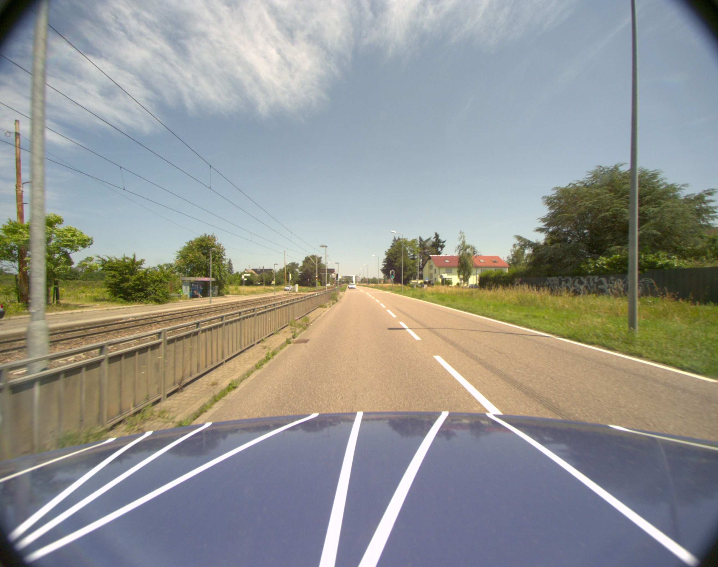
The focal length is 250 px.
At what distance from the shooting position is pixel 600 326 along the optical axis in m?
7.59

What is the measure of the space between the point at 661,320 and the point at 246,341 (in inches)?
484

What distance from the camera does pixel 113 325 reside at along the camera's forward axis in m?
10.9

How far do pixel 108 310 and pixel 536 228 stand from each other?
39102 millimetres

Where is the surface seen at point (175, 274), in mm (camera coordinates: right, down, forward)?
(-20287, -1255, 27685)

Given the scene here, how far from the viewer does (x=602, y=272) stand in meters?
18.6

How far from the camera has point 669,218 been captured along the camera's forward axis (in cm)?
1662

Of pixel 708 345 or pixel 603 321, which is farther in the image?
pixel 603 321

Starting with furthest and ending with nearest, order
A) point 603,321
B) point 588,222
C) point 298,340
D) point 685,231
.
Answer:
point 588,222 → point 685,231 → point 603,321 → point 298,340

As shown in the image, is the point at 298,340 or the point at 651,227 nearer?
the point at 298,340

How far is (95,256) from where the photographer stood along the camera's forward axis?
20391 millimetres

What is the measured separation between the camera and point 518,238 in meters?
26.6

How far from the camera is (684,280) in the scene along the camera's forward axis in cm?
1387

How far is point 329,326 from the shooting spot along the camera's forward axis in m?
10.1

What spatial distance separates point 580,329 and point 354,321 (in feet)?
24.8

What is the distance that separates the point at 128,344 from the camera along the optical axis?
7.38 meters

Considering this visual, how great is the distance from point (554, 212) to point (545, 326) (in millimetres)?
20027

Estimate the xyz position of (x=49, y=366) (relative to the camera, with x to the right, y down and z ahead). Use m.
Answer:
(-6.83, 1.77, 5.53)

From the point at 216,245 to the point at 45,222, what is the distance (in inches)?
676

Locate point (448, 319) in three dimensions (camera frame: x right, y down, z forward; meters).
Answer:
(3.81, 1.44, 10.90)

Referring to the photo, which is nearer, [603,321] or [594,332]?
[594,332]

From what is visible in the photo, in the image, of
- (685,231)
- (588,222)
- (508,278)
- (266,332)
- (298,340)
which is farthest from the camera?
(508,278)

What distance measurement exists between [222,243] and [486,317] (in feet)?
113
